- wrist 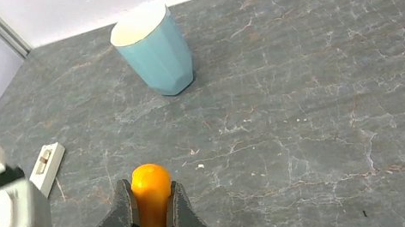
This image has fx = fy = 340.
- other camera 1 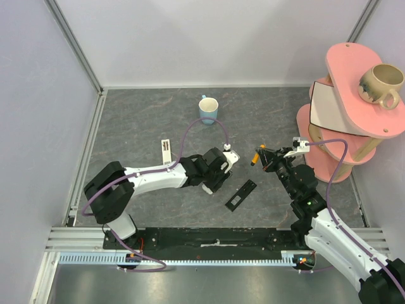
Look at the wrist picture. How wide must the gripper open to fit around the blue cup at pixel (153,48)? Close to 76 mm.
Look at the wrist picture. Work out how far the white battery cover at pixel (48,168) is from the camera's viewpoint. The camera is 512 mm from the white battery cover at pixel (48,168).
